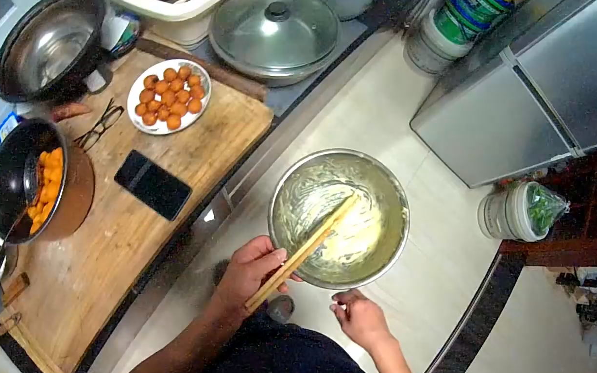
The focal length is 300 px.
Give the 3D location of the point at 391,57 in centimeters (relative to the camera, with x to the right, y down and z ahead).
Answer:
(57.2, -81.5, 166.8)

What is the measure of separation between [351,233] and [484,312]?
1522mm

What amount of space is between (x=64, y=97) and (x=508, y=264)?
2146 millimetres

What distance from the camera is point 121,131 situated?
0.55m

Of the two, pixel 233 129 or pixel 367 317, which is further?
pixel 233 129

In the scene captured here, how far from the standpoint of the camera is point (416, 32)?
154.5cm

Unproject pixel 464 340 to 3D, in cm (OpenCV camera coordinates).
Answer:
(96.0, 84.2, 133.8)

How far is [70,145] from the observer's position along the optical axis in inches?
20.27

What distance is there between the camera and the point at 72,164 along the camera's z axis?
1.652ft

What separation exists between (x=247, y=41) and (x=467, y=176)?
4.739 feet

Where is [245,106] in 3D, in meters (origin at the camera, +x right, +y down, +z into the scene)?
(-0.107, -0.167, 0.594)

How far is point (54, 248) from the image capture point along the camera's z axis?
0.48 meters

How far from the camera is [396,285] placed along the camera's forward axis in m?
1.66

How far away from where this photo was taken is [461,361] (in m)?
1.30

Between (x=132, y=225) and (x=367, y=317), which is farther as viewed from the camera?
(x=132, y=225)

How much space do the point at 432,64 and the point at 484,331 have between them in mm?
1602

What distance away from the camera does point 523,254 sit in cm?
142.5

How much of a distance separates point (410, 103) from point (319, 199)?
143.3 centimetres

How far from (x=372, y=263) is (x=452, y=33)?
1493mm

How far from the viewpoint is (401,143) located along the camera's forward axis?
64.92 inches
